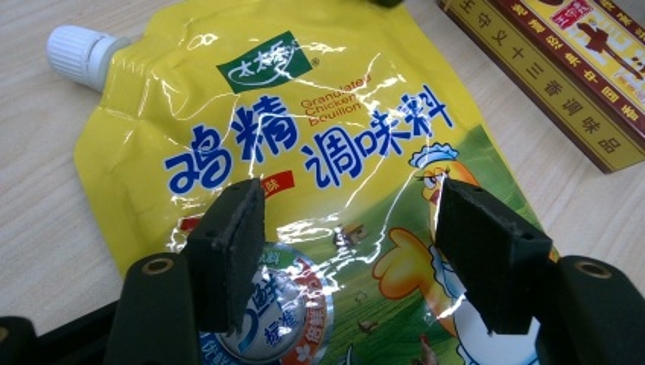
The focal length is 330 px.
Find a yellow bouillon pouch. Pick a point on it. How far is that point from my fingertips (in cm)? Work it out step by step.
Where the fingertips would meet: at (350, 204), depth ≈ 11.4 cm
Yellow bouillon pouch: at (301, 95), depth ≈ 12.5 cm
Ahead = object depth − fingertip depth = 12.5 − 11.4 = 1.1 cm
Right of the fingertips ≈ -1.7 cm
Down from the fingertips ≈ -4.1 cm
Total distance = √(ahead² + right² + down²) = √(1.1² + (-1.7)² + (-4.1)²) = 4.6 cm
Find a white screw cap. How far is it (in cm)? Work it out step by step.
Location: (81, 49)
Edges: (74, 79), (93, 31)
Span in pixels = √((93 − 74)² + (79 − 31)²) = 52 px
True span ≈ 1.9 cm
Distance from the camera = focal length × true span / span in pixels = 330 × 1.9 / 52 = 12.1 cm
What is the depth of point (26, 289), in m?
0.105
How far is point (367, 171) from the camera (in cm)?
11.6
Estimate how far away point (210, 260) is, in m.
0.065
